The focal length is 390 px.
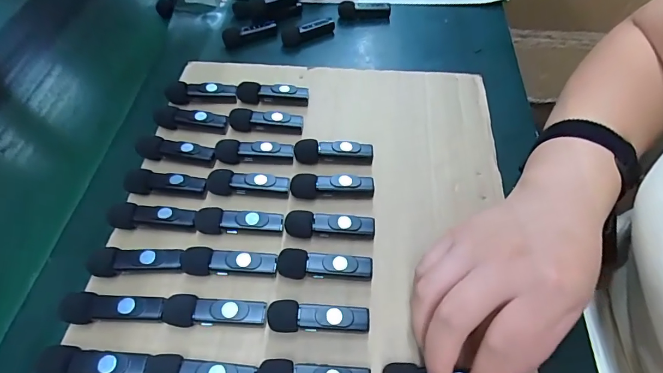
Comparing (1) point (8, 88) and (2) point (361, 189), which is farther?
(1) point (8, 88)

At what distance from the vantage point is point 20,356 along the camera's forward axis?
26.8cm

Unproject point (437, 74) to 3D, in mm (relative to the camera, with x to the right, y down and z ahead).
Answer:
(104, -110, 387)

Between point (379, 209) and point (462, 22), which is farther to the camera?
point (462, 22)

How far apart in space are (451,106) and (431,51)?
0.415ft

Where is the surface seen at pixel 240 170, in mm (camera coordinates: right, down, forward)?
(-77, -13, 331)

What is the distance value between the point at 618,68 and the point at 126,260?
0.393 meters

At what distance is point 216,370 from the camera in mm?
228

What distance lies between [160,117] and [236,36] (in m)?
0.169

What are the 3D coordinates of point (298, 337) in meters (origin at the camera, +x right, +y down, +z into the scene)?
(-0.021, 0.096, 0.251)

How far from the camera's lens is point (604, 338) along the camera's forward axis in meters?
0.271

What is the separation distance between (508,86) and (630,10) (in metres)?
0.513

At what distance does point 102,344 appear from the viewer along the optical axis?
0.248 meters

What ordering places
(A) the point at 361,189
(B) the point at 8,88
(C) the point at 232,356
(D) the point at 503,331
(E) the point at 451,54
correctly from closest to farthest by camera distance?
(D) the point at 503,331 < (C) the point at 232,356 < (A) the point at 361,189 < (E) the point at 451,54 < (B) the point at 8,88

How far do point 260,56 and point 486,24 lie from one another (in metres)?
0.274

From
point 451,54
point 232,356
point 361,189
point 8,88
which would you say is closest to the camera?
point 232,356

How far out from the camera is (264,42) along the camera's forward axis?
0.466 meters

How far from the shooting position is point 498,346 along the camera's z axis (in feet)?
0.627

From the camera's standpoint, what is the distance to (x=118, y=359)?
232 millimetres

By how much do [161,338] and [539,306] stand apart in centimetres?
22.0

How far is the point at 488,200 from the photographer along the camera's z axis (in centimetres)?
31.1

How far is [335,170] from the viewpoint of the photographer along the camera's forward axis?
33.1 centimetres

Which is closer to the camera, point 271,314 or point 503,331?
point 503,331
